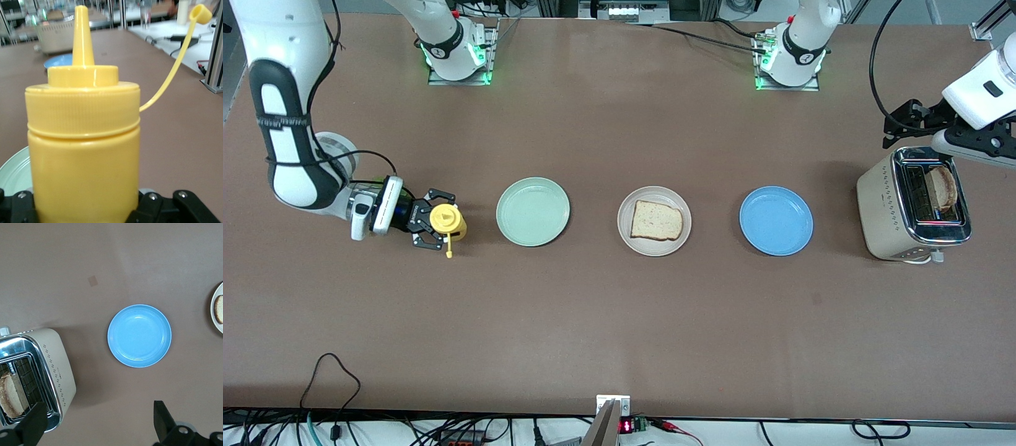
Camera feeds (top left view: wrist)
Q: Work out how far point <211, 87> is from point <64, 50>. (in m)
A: Straight line: 0.808 m.
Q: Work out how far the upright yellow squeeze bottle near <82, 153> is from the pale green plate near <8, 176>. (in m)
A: Straight line: 0.333 m.
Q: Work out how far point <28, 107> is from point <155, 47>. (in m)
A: Straight line: 0.984 m.
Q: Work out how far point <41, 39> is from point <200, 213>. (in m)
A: Straight line: 1.098 m.
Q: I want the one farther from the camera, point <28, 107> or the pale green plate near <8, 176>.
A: The pale green plate near <8, 176> is the farther one.
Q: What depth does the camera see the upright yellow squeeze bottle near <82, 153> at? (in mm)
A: Roughly 73 mm from the viewpoint.
